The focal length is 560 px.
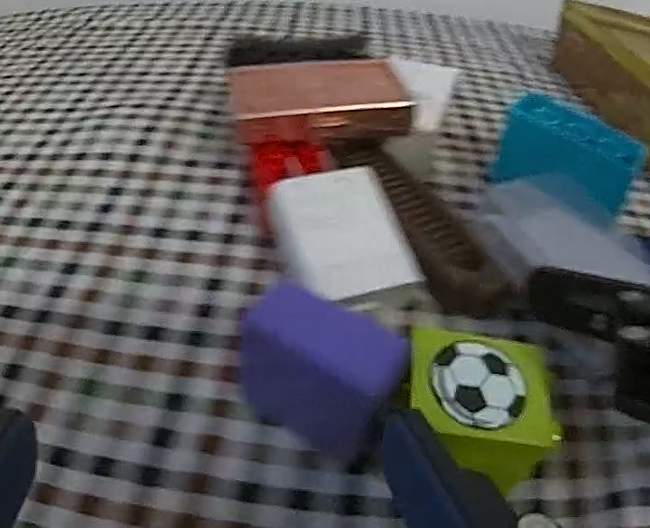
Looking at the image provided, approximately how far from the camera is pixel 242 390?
0.147 m

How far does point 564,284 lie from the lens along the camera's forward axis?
14.8 centimetres

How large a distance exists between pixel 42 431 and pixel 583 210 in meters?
0.187

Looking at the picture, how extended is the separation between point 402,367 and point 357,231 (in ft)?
0.158

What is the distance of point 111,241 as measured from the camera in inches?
7.50

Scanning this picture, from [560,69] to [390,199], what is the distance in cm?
24.4

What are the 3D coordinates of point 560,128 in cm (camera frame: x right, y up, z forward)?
(9.4, 5.2, 20.2)

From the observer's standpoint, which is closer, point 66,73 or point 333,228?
point 333,228

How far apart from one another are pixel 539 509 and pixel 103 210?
183mm

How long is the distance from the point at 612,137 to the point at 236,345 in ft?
0.545

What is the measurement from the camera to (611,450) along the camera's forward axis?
14.7 centimetres

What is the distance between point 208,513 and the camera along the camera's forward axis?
0.411 ft

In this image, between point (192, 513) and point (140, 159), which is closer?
point (192, 513)

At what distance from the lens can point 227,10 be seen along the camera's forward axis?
375mm

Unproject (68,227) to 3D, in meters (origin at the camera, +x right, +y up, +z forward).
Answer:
(-0.096, 0.014, 0.195)

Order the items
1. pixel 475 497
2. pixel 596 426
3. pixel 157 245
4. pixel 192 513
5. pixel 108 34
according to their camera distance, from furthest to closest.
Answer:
pixel 108 34
pixel 157 245
pixel 596 426
pixel 192 513
pixel 475 497

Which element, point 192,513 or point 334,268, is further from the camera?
point 334,268

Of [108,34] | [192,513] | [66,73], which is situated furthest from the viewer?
[108,34]

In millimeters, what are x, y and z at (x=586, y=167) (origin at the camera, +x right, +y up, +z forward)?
(104, 37, 200)

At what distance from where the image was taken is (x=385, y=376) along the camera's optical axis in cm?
12.3

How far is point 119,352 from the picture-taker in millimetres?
157

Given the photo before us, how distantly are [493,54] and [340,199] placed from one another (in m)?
0.247

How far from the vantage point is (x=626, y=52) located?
0.276 meters
